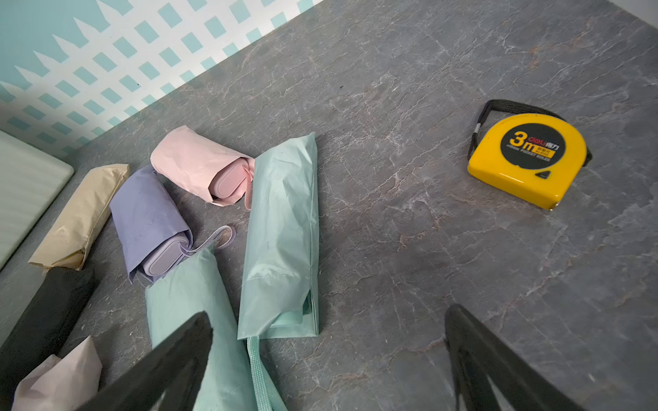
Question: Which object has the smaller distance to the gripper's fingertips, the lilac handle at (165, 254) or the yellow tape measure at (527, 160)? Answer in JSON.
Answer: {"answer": "yellow tape measure"}

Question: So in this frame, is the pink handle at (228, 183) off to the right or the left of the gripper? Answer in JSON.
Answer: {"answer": "left"}

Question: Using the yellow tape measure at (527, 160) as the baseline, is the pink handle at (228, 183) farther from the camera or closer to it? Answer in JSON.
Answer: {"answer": "farther"}

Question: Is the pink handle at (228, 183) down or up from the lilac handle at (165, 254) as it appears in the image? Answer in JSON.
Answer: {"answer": "up"}

